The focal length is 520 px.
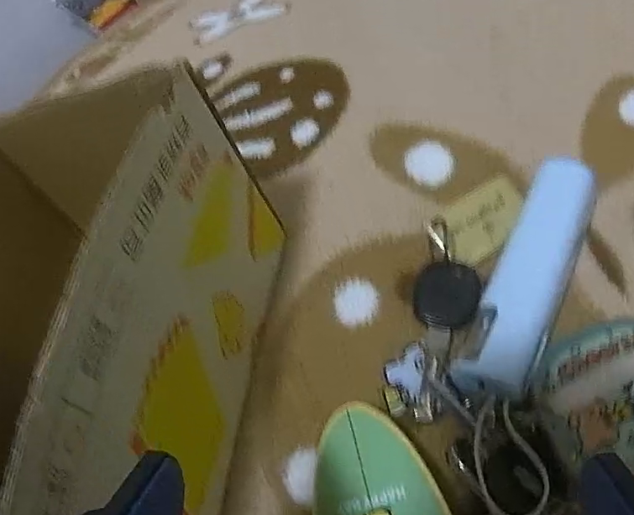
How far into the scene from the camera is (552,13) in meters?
0.31

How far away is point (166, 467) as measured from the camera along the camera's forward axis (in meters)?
0.10

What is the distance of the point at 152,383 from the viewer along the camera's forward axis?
0.499 feet

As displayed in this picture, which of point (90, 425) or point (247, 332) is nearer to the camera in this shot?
point (90, 425)

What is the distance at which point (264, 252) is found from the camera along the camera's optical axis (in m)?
0.23

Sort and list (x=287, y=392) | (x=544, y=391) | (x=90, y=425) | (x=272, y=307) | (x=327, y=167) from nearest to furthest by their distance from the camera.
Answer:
(x=90, y=425), (x=544, y=391), (x=287, y=392), (x=272, y=307), (x=327, y=167)

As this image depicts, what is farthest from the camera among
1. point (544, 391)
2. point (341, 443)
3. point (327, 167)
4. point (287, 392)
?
point (327, 167)

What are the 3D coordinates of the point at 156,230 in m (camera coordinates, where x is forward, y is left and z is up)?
(0.156, 0.050, 0.009)

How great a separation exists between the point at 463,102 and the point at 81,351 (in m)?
0.23

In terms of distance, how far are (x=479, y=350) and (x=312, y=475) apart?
0.262 feet

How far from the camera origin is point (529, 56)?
282mm

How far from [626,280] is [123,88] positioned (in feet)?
0.71

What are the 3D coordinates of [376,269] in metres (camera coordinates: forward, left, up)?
(0.228, -0.026, -0.005)

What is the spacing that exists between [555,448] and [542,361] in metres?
0.03

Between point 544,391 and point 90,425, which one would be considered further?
point 544,391

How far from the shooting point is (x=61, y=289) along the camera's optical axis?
28.0 centimetres

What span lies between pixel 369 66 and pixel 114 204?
225 mm

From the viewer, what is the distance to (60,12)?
1.12 m

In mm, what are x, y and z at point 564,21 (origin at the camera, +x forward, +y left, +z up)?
(299, -162, 167)

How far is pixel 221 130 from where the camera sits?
19.6 centimetres

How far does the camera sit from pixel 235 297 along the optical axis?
0.20m

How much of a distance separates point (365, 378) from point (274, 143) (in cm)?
15.3

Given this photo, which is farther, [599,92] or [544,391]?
[599,92]
